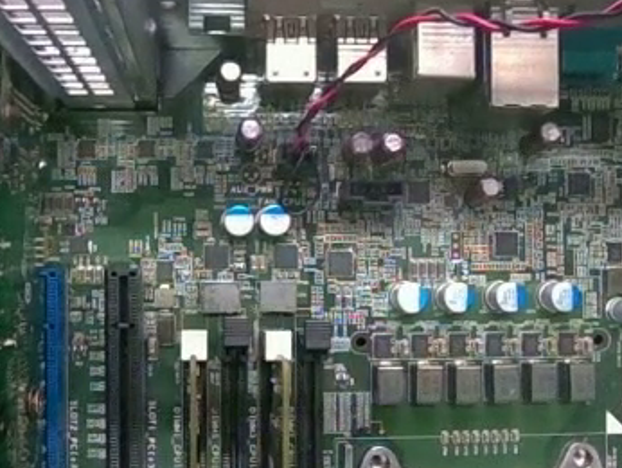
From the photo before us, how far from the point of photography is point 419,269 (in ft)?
0.647

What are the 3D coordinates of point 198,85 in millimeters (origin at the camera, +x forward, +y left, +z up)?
(192, 31, 40)

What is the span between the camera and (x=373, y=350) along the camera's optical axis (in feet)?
0.635

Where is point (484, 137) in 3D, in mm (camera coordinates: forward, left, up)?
(202, -47, 26)

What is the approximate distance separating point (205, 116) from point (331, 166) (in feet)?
0.120

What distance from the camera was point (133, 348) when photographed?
0.594ft

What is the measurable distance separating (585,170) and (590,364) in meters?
0.053

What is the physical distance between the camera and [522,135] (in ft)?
0.669

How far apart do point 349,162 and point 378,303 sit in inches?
1.52

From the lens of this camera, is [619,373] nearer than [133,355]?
No

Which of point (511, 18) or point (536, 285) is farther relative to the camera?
point (536, 285)

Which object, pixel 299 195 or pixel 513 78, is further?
pixel 299 195

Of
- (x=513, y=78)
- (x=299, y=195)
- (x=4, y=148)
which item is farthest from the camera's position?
(x=299, y=195)

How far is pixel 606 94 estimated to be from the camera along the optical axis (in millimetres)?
208

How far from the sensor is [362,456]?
192 mm

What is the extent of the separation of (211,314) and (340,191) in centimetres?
4.8

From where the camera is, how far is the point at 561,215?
8.02 inches

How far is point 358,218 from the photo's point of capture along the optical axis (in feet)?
0.643

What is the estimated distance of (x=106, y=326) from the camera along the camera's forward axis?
18.0 cm

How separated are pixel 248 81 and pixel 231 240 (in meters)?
0.042

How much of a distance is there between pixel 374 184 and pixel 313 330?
1.76 inches

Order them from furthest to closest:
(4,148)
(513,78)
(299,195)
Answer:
(299,195)
(513,78)
(4,148)

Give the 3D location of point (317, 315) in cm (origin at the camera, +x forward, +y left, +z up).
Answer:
(19.3, -0.1, -2.2)
